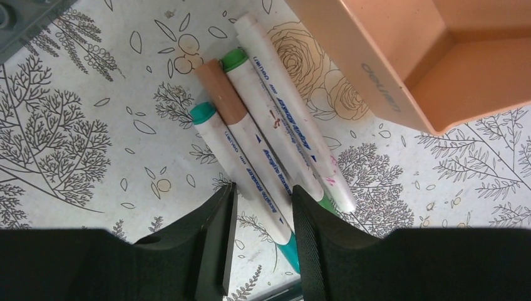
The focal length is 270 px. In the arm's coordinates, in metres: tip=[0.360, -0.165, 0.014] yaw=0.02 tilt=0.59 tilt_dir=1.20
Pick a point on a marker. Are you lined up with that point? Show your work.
Marker: pixel (211, 126)
Where the gripper would land: (262, 187)
Error right in the picture ≈ -0.026 m
Error up in the picture ≈ 0.037 m
Picture right, in the arm's axes = (cos(yaw), sin(yaw)) = (cos(0.02), sin(0.02)) = (1.000, 0.020)
Picture up, in the arm's axes = (-sin(yaw), cos(yaw)) = (-0.020, 1.000)
Move = error right · picture right + error up · picture up = -0.026 · (1.000, 0.020) + 0.037 · (-0.020, 1.000) = (-0.027, 0.036) m
New position = tip + move = (0.360, -0.165) + (-0.027, 0.036) = (0.333, -0.129) m
Distance to move = √((-0.027)² + 0.036²) = 0.045 m
Lined up (within 0.02 m)? 0.045 ≥ 0.02, so no
